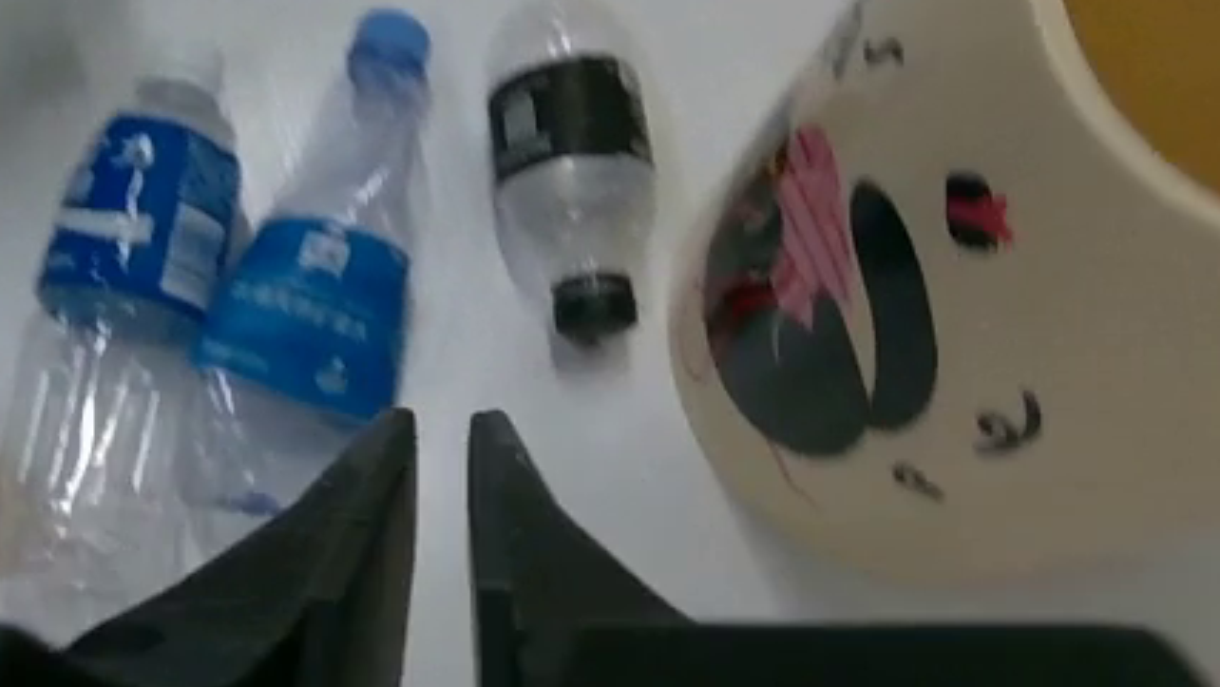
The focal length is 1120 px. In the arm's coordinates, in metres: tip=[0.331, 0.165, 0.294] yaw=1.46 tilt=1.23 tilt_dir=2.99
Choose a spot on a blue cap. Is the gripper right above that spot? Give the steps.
Blue cap: pixel (391, 41)
Going straight down, the gripper lands at: (372, 608)
Gap right in the picture ≈ -0.002 m
Gap up in the picture ≈ 0.218 m
Picture right, in the arm's axes = (cos(yaw), sin(yaw)) = (cos(1.46), sin(1.46)) = (0.111, 0.994)
Picture up, in the arm's axes = (-sin(yaw), cos(yaw)) = (-0.994, 0.111)
Move = gap right × picture right + gap up × picture up = -0.002 × (0.111, 0.994) + 0.218 × (-0.994, 0.111) = (-0.217, 0.022) m
Target = tip + move = (0.331, 0.165) + (-0.217, 0.022) = (0.114, 0.187) m
Length of the move = √((-0.217)² + 0.022²) = 0.218 m
Lined up (within 0.02 m)? 0.218 ≥ 0.02, so no
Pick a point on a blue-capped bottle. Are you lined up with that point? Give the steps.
Blue-capped bottle: pixel (303, 340)
Going straight down, the gripper lands at: (372, 608)
Gap right in the picture ≈ -0.029 m
Gap up in the picture ≈ 0.085 m
Picture right, in the arm's axes = (cos(yaw), sin(yaw)) = (cos(1.46), sin(1.46)) = (0.111, 0.994)
Picture up, in the arm's axes = (-sin(yaw), cos(yaw)) = (-0.994, 0.111)
Move = gap right × picture right + gap up × picture up = -0.029 × (0.111, 0.994) + 0.085 × (-0.994, 0.111) = (-0.088, -0.019) m
Target = tip + move = (0.331, 0.165) + (-0.088, -0.019) = (0.243, 0.146) m
Length of the move = √((-0.088)² + (-0.019)²) = 0.090 m
Lined up (within 0.02 m)? 0.090 ≥ 0.02, so no
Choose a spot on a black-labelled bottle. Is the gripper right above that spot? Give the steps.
Black-labelled bottle: pixel (568, 126)
Going straight down, the gripper lands at: (372, 608)
Gap right in the picture ≈ 0.064 m
Gap up in the picture ≈ 0.171 m
Picture right, in the arm's axes = (cos(yaw), sin(yaw)) = (cos(1.46), sin(1.46)) = (0.111, 0.994)
Picture up, in the arm's axes = (-sin(yaw), cos(yaw)) = (-0.994, 0.111)
Move = gap right × picture right + gap up × picture up = 0.064 × (0.111, 0.994) + 0.171 × (-0.994, 0.111) = (-0.163, 0.083) m
Target = tip + move = (0.331, 0.165) + (-0.163, 0.083) = (0.168, 0.248) m
Length of the move = √((-0.163)² + 0.083²) = 0.183 m
Lined up (within 0.02 m)? 0.183 ≥ 0.02, so no
